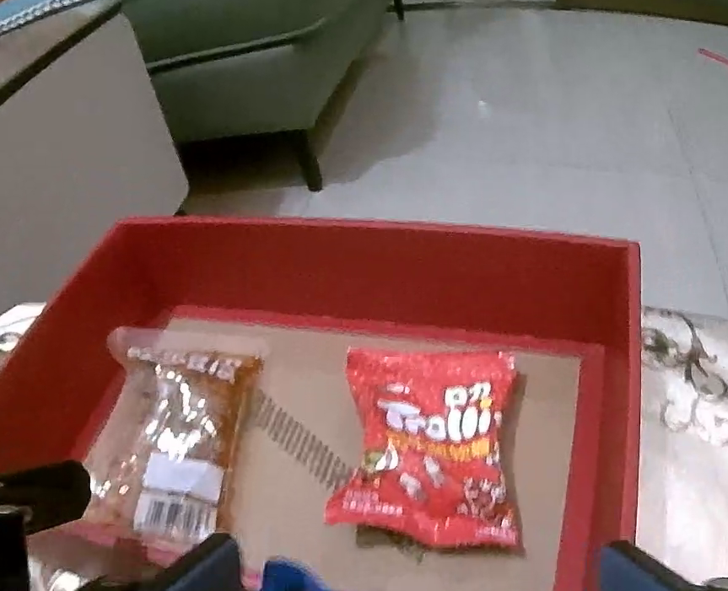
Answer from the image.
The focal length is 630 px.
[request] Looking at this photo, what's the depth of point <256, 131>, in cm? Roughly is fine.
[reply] 85 cm
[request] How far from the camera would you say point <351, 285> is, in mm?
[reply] 319 mm
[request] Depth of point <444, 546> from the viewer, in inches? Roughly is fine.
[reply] 9 in
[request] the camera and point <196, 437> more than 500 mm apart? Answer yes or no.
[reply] No
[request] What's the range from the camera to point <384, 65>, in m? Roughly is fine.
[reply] 1.29 m
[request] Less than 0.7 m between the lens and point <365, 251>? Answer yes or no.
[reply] Yes
